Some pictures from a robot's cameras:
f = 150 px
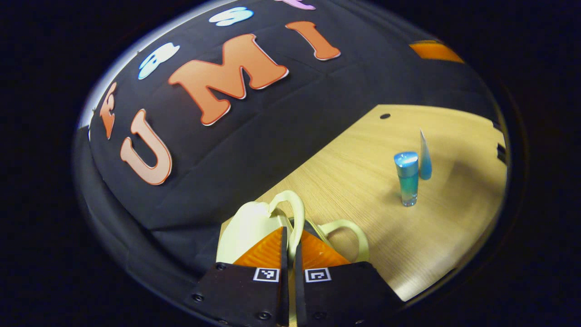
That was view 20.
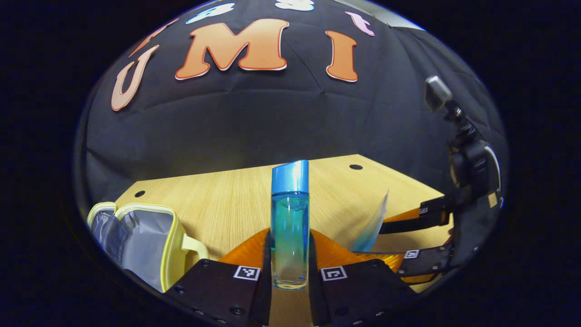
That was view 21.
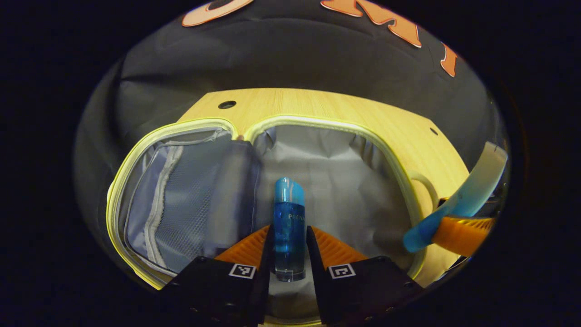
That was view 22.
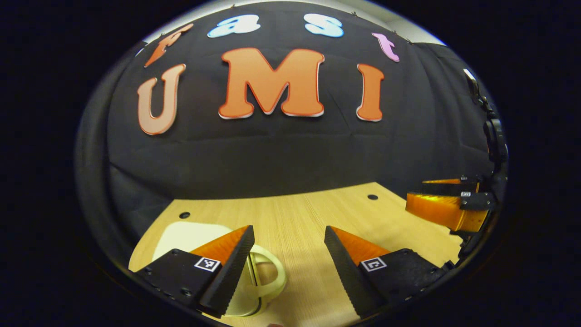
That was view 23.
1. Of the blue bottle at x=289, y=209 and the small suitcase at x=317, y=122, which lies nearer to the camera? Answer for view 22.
The blue bottle
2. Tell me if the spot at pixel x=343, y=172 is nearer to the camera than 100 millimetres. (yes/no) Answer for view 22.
No
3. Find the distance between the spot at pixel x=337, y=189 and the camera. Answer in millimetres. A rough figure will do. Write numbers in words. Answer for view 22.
Two hundred eight millimetres
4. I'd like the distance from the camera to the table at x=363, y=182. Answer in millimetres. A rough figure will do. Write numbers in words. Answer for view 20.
Three hundred fifty-seven millimetres
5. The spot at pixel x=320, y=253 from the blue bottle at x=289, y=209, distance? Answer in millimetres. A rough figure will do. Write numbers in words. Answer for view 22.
Seventy millimetres
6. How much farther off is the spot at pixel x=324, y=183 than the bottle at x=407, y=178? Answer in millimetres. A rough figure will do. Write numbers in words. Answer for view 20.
Two hundred eighty-nine millimetres
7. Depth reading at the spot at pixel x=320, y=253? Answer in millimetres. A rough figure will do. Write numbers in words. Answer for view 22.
Eighty-seven millimetres
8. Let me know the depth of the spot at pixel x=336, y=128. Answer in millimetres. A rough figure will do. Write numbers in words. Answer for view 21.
Five hundred eighty-six millimetres
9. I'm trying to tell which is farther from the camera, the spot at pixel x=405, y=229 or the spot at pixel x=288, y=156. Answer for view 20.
The spot at pixel x=288, y=156
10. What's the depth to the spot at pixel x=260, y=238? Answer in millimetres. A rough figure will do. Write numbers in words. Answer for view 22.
One hundred twelve millimetres
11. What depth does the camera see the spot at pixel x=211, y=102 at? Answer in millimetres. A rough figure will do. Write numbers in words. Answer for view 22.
Four hundred eight millimetres
